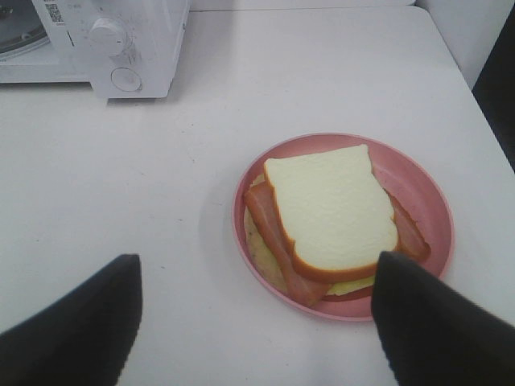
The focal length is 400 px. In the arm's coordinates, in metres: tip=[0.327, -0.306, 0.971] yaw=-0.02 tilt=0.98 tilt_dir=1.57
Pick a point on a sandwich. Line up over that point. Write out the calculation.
Sandwich: at (330, 213)
Spot straight below the gripper: below the image
Offset right in the image ≈ 0.065 m
Offset up in the image ≈ 0.138 m
Image right, in the arm's axes = (cos(yaw), sin(yaw)) = (cos(-0.02), sin(-0.02)) = (1.000, -0.020)
Image up, in the arm's axes = (-sin(yaw), cos(yaw)) = (0.020, 1.000)
Move = offset right × image right + offset up × image up = 0.065 × (1.000, -0.020) + 0.138 × (0.020, 1.000) = (0.068, 0.137) m
New position = tip + move = (0.327, -0.306) + (0.068, 0.137) = (0.395, -0.169) m
Length of the move = √(0.068² + 0.137²) = 0.153 m
Lined up before moving (within 0.02 m)? 0.153 ≥ 0.02, so no
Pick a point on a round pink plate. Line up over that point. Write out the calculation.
Round pink plate: at (418, 189)
Spot straight below the gripper: below the image
Offset right in the image ≈ 0.168 m
Offset up in the image ≈ 0.187 m
Image right, in the arm's axes = (cos(yaw), sin(yaw)) = (cos(-0.02), sin(-0.02)) = (1.000, -0.020)
Image up, in the arm's axes = (-sin(yaw), cos(yaw)) = (0.020, 1.000)
Move = offset right × image right + offset up × image up = 0.168 × (1.000, -0.020) + 0.187 × (0.020, 1.000) = (0.172, 0.184) m
New position = tip + move = (0.327, -0.306) + (0.172, 0.184) = (0.499, -0.122) m
Length of the move = √(0.172² + 0.184²) = 0.252 m
Lined up before moving (within 0.02 m)? 0.252 ≥ 0.02, so no
